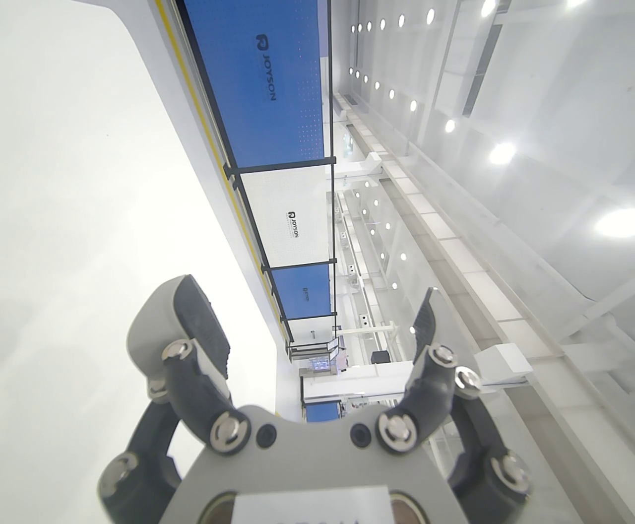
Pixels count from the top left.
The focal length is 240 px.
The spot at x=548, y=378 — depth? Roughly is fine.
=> about 2.6 meters
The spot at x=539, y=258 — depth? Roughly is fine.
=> about 2.8 meters
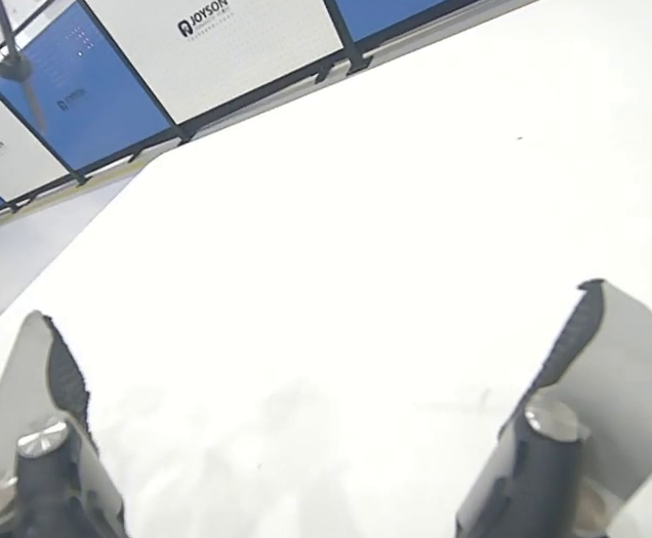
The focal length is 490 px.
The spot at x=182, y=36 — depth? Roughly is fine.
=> about 2.7 meters
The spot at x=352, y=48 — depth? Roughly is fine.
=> about 2.5 meters
